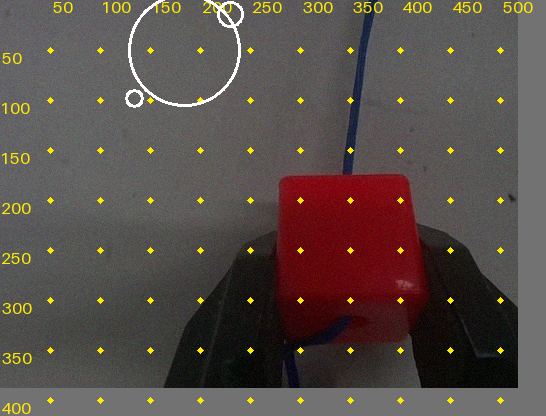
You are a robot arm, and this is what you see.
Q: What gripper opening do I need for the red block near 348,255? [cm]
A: 2.9 centimetres wide.
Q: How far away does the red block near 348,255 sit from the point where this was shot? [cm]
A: Somewhere near 7.5 centimetres.
